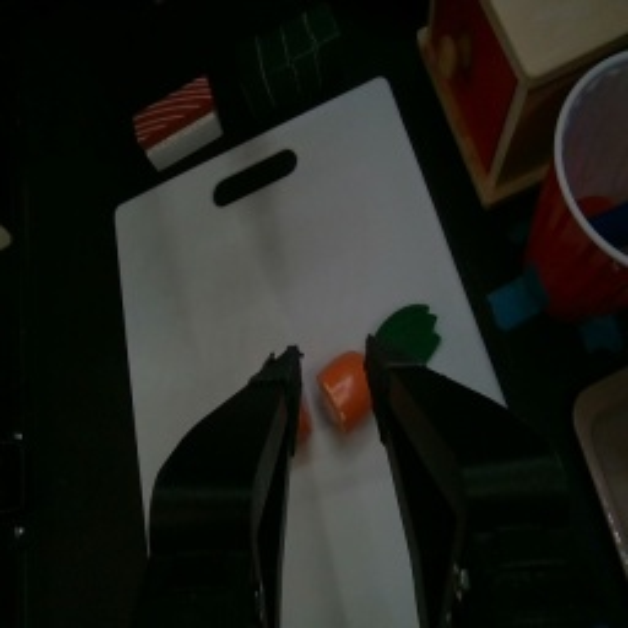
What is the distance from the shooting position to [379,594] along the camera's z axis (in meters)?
0.243

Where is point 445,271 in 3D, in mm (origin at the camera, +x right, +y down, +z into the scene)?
(96, -23, 287)

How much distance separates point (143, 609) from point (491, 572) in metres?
0.060

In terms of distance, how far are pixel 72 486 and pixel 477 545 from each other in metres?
0.322

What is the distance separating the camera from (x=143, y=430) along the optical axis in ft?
0.972

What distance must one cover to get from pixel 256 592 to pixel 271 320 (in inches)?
9.36

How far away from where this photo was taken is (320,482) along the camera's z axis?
26.6 cm

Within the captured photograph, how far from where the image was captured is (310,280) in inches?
11.95

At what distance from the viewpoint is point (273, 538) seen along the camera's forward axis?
0.338 ft

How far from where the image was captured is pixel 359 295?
294 millimetres

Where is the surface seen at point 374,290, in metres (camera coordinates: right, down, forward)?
(0.044, -0.012, 0.293)

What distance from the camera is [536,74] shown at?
0.668 ft

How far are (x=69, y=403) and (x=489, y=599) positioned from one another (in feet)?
1.123

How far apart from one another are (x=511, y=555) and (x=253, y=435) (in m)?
0.052

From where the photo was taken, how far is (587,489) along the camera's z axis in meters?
0.241

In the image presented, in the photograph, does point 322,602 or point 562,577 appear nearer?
point 562,577

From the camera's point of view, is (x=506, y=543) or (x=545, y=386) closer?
(x=506, y=543)

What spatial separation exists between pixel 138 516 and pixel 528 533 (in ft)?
0.928

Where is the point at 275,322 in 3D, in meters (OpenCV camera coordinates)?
(-0.031, 0.006, 0.300)

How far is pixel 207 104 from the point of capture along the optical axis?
338 millimetres

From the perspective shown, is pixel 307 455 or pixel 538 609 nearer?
pixel 538 609
